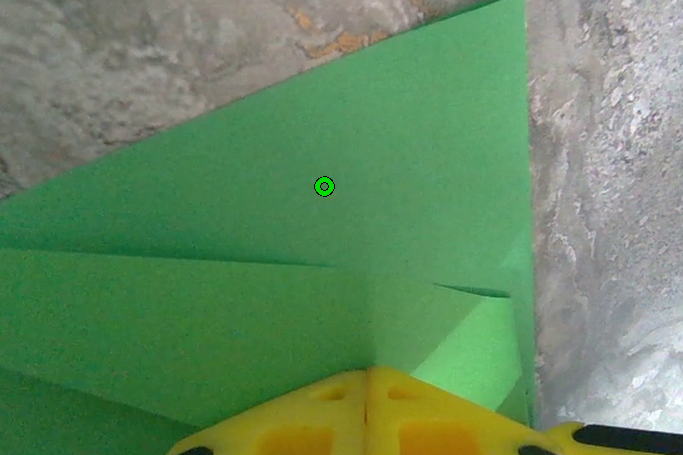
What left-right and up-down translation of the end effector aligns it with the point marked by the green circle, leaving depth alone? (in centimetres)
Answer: 0.6 centimeters to the left, then 4.5 centimeters up
